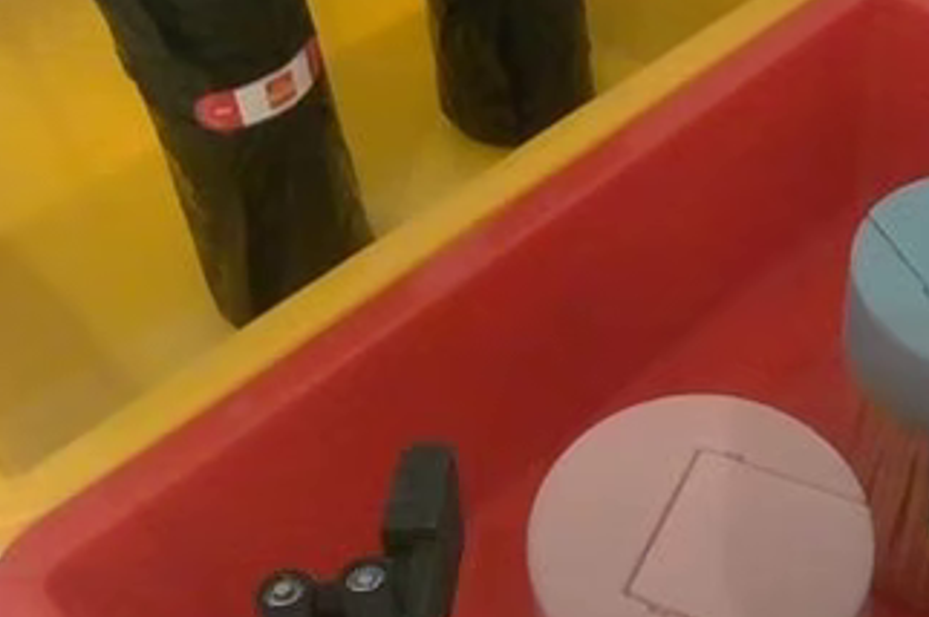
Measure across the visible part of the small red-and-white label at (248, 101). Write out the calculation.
Real size ≈ 2.9 cm
Opposite edges: (203, 125), (318, 65)
Size in the image = sqrt((318 - 203)^2 + (125 - 65)^2) = 130 px
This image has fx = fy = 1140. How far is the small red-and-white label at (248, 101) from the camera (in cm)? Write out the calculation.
Distance = focal length * real size / size in the image = 1140 * 2.9 / 130 = 25.4 cm
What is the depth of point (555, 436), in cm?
25.7
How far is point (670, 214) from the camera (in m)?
0.253
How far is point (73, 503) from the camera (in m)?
0.183
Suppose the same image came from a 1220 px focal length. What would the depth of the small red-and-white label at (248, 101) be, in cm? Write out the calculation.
Distance = focal length * real size / size in the image = 1220 * 2.9 / 130 = 27.2 cm
